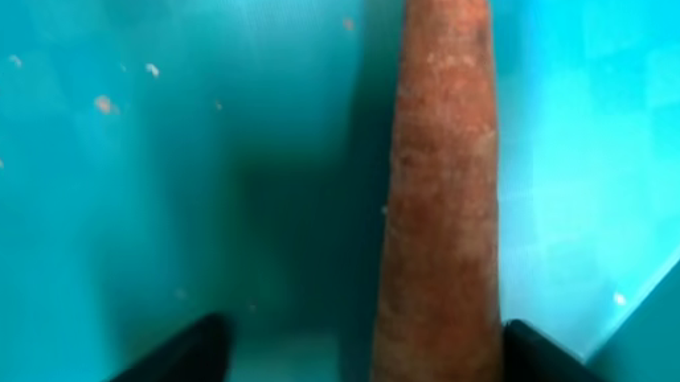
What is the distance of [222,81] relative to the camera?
85mm

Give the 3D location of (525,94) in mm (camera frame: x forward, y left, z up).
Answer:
(85, -38, 20)

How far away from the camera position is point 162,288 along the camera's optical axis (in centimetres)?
9.8

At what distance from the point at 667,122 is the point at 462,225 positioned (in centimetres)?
5.7

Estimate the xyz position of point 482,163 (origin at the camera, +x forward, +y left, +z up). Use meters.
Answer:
(0.069, -0.023, 0.005)

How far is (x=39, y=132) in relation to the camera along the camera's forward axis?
8.8 cm

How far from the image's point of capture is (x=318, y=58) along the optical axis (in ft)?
0.27

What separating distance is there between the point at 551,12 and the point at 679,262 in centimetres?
6.6

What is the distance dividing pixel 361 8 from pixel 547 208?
0.06 metres

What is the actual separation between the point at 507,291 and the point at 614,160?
37mm

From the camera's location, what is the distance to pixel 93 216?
0.09m

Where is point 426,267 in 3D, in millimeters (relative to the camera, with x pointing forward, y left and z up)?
(70, -14, -13)

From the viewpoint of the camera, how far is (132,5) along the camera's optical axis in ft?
0.27

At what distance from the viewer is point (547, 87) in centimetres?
8.5

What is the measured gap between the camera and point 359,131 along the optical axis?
0.09m

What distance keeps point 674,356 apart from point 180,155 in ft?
0.38

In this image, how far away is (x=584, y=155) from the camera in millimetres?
89
